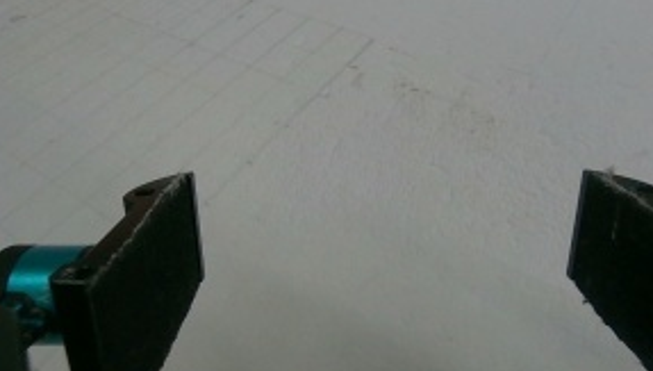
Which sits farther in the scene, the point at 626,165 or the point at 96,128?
the point at 96,128

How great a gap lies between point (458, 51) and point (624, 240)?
16.5 centimetres

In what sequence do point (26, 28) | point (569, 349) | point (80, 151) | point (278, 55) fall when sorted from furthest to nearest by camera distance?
point (26, 28) > point (278, 55) > point (80, 151) > point (569, 349)

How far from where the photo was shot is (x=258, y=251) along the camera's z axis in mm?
166

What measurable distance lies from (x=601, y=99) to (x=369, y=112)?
0.318 feet

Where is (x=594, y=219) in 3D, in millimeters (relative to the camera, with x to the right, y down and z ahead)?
(50, 6, 90)

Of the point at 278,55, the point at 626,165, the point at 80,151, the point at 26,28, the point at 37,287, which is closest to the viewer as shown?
the point at 37,287

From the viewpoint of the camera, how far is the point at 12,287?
7.2 centimetres

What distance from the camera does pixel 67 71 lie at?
0.24m

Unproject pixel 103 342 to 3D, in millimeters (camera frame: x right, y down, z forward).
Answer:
(-29, 20, 65)

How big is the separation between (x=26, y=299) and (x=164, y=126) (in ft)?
0.48

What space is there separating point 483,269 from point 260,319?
71mm

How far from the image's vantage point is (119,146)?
8.00 inches

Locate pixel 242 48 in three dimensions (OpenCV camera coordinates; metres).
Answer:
(-0.041, -0.067, 0.243)

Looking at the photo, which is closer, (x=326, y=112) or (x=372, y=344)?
(x=372, y=344)

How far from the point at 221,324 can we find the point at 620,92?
7.24 inches

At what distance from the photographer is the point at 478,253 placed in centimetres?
16.0

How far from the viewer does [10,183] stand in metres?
0.19

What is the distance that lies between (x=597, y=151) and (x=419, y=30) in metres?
0.10

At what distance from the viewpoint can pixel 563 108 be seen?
201 millimetres

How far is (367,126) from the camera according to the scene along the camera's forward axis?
201 mm

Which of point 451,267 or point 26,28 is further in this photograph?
point 26,28

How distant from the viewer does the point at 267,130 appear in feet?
0.67
